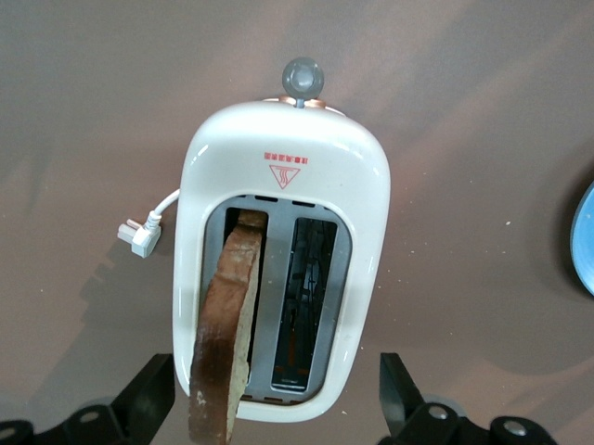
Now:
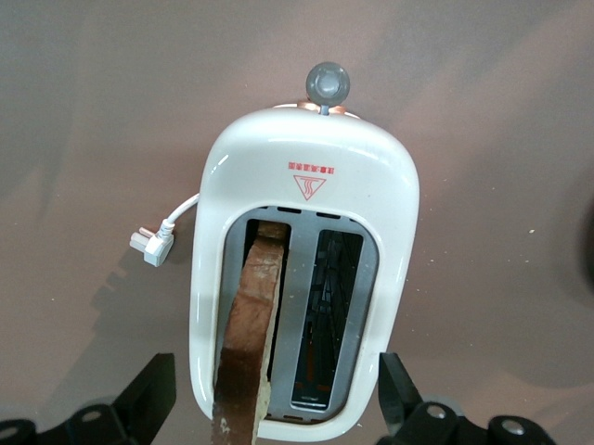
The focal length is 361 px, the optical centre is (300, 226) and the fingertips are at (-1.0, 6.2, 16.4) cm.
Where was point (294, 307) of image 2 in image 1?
[273, 292]
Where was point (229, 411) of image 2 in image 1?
[205, 384]
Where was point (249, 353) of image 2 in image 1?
[223, 330]
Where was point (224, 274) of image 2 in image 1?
[204, 261]
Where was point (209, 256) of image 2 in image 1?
[190, 242]
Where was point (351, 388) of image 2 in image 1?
[328, 371]
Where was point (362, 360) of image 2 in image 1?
[338, 342]
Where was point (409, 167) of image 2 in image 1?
[380, 158]
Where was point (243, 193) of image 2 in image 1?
[222, 182]
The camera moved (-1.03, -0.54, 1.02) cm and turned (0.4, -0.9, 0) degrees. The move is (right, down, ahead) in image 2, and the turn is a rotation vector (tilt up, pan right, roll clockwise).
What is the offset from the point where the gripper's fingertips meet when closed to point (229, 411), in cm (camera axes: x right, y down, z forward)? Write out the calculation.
In image 1: (205, 384)
Lens distortion: small
Without the rotation = (205, 384) rotated by (-0.4, 0.9, 0) degrees = (211, 386)
Disparity in y = 386 − 411 = -25 px
Pixels from centre = 386 − 226 = 160 px
Depth = (focal length × move down − pixels from centre × move ahead) ÷ disparity = (361 × (-0.54) − 160 × 1.02) ÷ (-25) = (-194.94 − 163.2) ÷ (-25) = -358.14 ÷ (-25) = 14.3 cm
Right of the camera = (x − centre x) × depth ÷ focal length = (229 − 300) × 14.3 ÷ 361 = -2.8 cm
Down from the camera = (y − centre y) × depth ÷ focal length = (411 − 226) × 14.3 ÷ 361 = 7.3 cm
Offset = (right, down, depth) − fingertips = (-2.8, 7.3, 14.3) − (-1.0, 6.2, 16.4) = (-1.8, 1.1, -2.1) cm
Between the fingers? yes
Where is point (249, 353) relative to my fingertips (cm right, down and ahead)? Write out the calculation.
In image 1: (223, 330)
Lens distortion: small
Without the rotation = (223, 330) rotated by (-0.4, 0.9, 0) degrees = (229, 332)
Disparity in y = 332 − 353 = -21 px
Pixels from centre = 332 − 226 = 106 px
Depth = (focal length × move down − pixels from centre × move ahead) ÷ disparity = (361 × (-0.54) − 106 × 1.02) ÷ (-21) = (-194.94 − 108.12) ÷ (-21) = -303.06 ÷ (-21) = 14.4 cm
Right of the camera = (x − centre x) × depth ÷ focal length = (249 − 300) × 14.4 ÷ 361 = -2.0 cm
Down from the camera = (y − centre y) × depth ÷ focal length = (353 − 226) × 14.4 ÷ 361 = 5.1 cm
Offset = (right, down, depth) − fingertips = (-2.0, 5.1, 14.4) − (-1.0, 6.2, 16.4) = (-1.0, -1.1, -2.0) cm
Between the fingers? maybe
